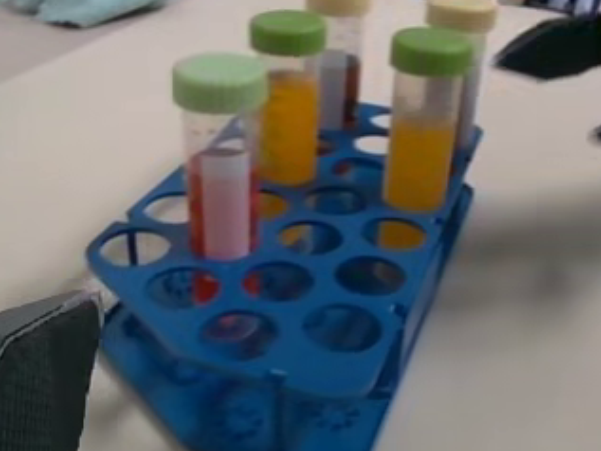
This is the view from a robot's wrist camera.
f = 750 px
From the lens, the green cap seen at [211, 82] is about 25.7 centimeters away.
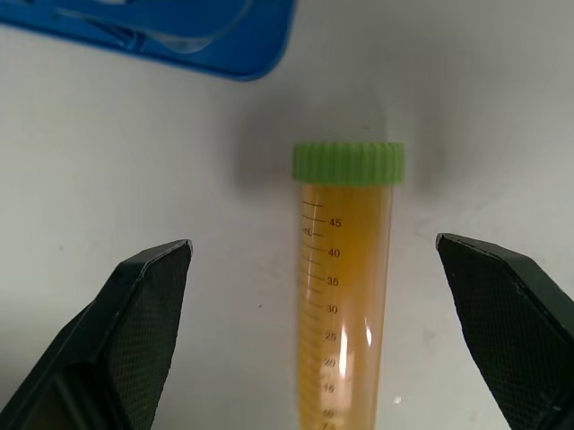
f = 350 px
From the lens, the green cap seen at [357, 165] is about 10.1 centimeters away.
